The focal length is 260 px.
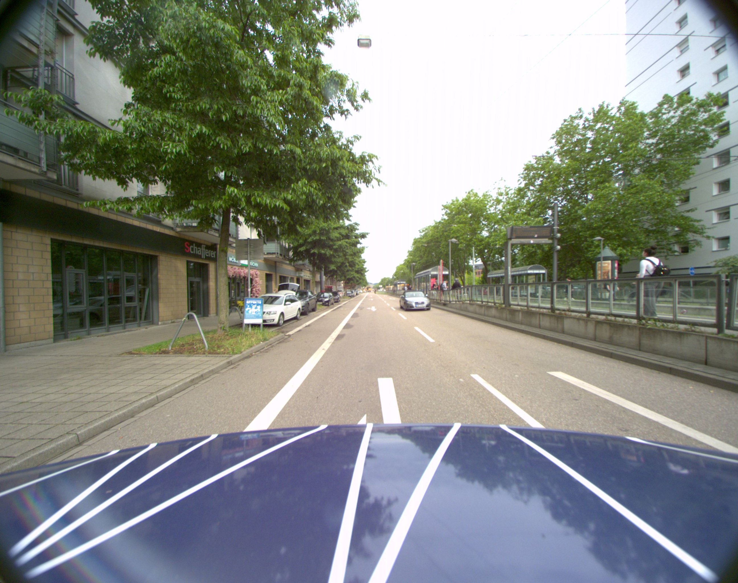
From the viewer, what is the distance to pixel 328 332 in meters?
10.6

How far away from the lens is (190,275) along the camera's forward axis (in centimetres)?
1512

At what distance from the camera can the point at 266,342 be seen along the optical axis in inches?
320

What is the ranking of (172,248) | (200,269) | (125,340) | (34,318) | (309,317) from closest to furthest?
(34,318)
(125,340)
(172,248)
(200,269)
(309,317)

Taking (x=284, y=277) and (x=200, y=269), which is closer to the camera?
(x=200, y=269)

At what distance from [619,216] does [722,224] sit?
33.2 ft

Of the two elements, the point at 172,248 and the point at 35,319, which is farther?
the point at 172,248

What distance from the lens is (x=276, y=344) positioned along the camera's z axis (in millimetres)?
8571

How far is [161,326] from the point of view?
36.1ft

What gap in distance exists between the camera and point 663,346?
15.2 feet

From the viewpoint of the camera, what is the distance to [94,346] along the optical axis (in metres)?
7.61

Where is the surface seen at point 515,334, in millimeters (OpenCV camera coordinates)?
(4799, 1333, 8591)

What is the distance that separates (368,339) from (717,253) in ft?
127

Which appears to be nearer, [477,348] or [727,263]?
[477,348]

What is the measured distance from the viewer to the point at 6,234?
6394mm

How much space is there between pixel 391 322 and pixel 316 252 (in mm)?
10521

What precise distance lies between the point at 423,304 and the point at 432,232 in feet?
132

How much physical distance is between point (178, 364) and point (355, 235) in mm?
20249

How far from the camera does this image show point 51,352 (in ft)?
22.6

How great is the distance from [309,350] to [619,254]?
32835mm

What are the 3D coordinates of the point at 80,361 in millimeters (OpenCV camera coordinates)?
(-6778, 1566, 6054)

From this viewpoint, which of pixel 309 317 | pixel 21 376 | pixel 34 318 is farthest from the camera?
pixel 309 317

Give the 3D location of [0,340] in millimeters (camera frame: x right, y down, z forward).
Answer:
(-8814, 1090, 6176)
